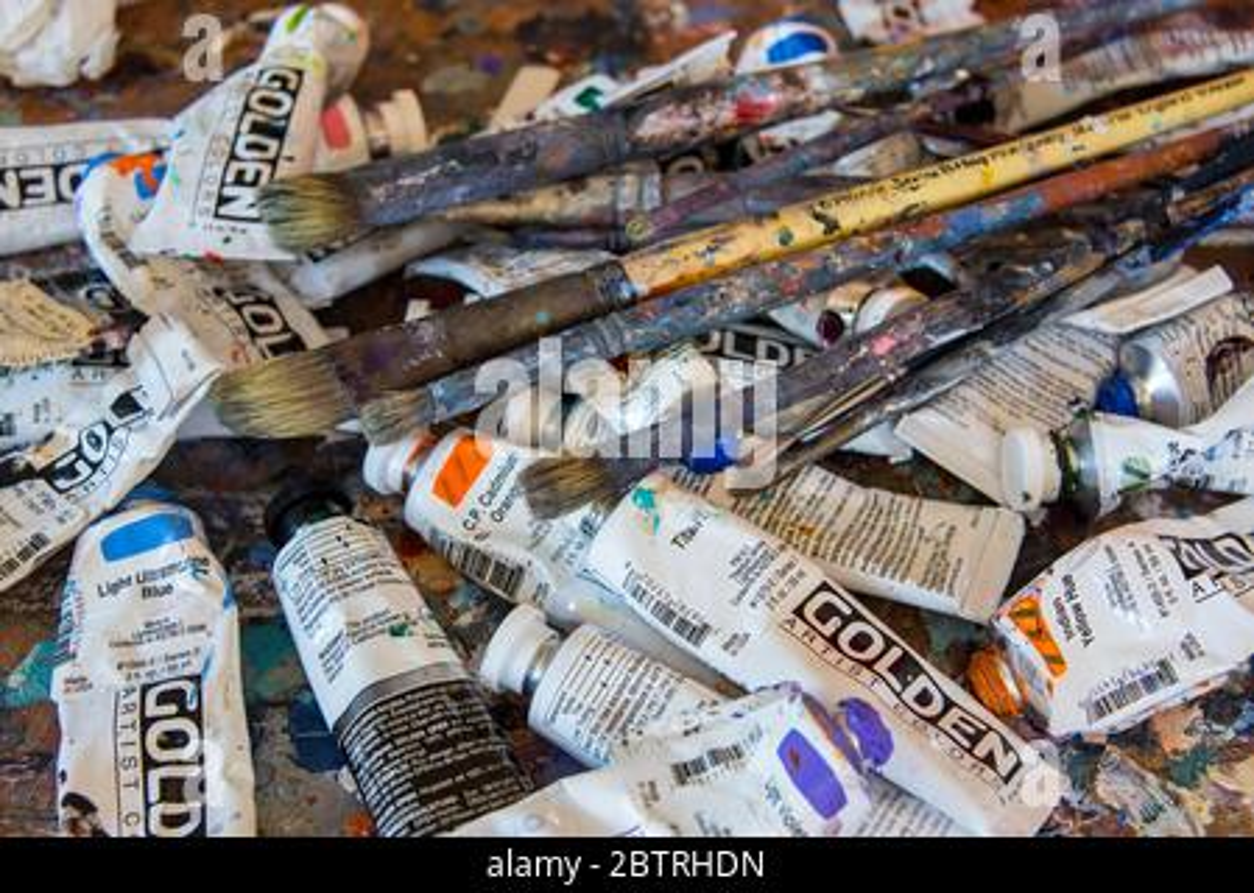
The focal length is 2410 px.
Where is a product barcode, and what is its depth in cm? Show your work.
Pixel: (1132, 690)
Opposite edges: (1090, 713), (1174, 668)
Size in the image = √((1174 - 1090)² + (713 - 668)²) = 95 px
True size ≈ 2.3 cm
Distance from the camera = focal length · true size / size in the image = 2410 · 2.3 / 95 = 58.3 cm
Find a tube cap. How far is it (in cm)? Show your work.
Pixel: (515, 651)
Opposite edges: (492, 690), (537, 612)
Size in the image = √((537 - 492)² + (690 - 612)²) = 90 px
True size ≈ 2.2 cm
Distance from the camera = focal length · true size / size in the image = 2410 · 2.2 / 90 = 58.9 cm
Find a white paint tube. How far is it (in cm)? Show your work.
Pixel: (635, 701)
Opposite edges: (490, 646), (953, 835)
Size in the image = √((953 - 490)² + (835 - 646)²) = 500 px
True size ≈ 12.0 cm
Distance from the camera = focal length · true size / size in the image = 2410 · 12.0 / 500 = 57.8 cm
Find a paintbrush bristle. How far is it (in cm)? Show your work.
Pixel: (283, 397)
Opposite edges: (213, 403), (350, 394)
Size in the image = √((350 - 213)² + (403 - 394)²) = 137 px
True size ≈ 3.5 cm
Distance from the camera = focal length · true size / size in the image = 2410 · 3.5 / 137 = 61.6 cm
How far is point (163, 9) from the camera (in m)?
0.770
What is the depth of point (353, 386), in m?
0.617
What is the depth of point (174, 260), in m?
0.663
